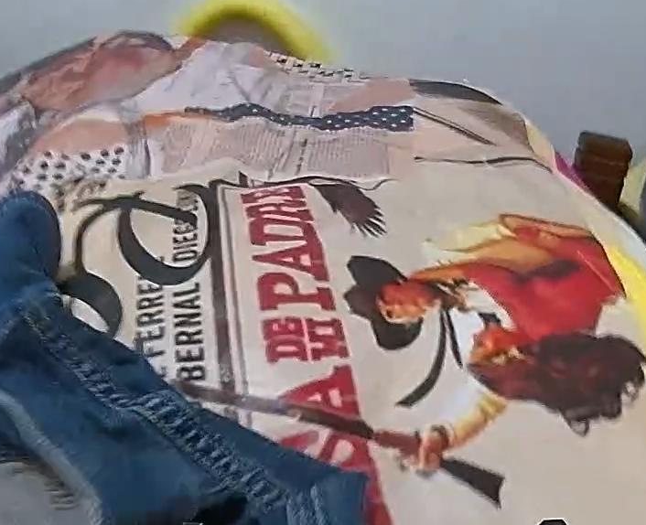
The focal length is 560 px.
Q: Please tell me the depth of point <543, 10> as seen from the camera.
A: 112.4 centimeters.
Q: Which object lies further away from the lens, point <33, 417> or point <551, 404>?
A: Point <551, 404>.
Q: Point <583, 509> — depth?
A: 19.7 centimeters.
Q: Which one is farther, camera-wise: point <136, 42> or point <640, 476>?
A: Point <136, 42>.
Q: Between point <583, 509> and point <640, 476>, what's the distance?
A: 3.6 centimeters.
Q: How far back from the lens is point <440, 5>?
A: 117.1 centimeters.
